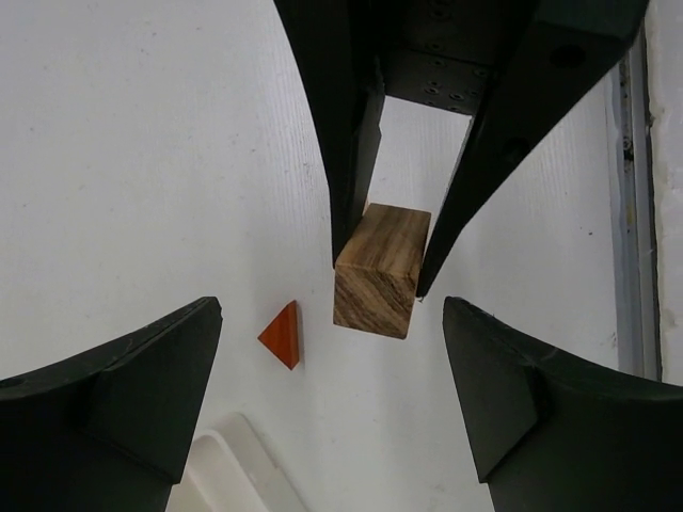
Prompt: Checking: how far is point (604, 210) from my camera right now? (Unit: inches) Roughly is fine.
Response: approximately 14 in

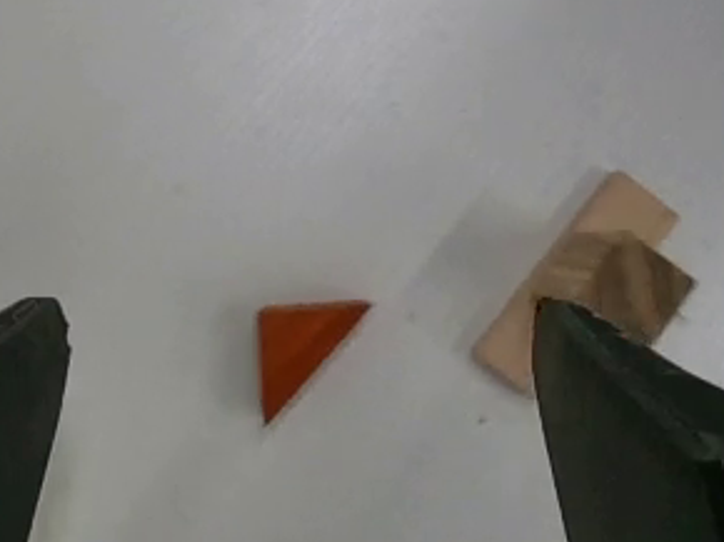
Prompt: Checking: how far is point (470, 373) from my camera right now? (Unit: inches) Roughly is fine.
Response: approximately 15 in

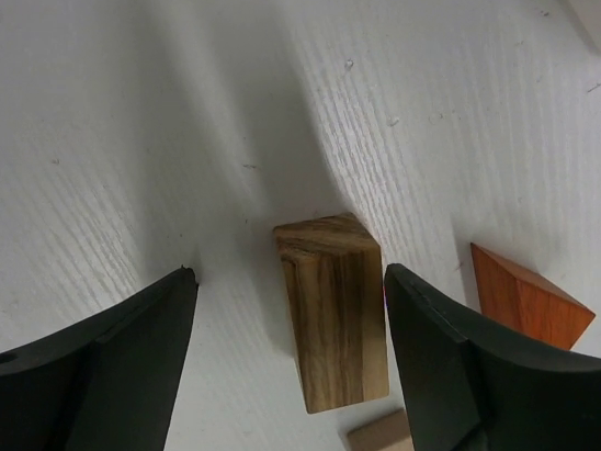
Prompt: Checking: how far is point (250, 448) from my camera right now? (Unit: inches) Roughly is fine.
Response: approximately 7 in

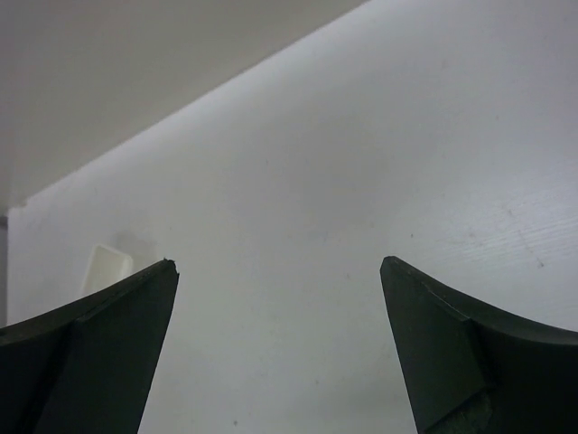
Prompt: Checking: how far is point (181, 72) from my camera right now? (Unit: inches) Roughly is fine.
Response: approximately 21 in

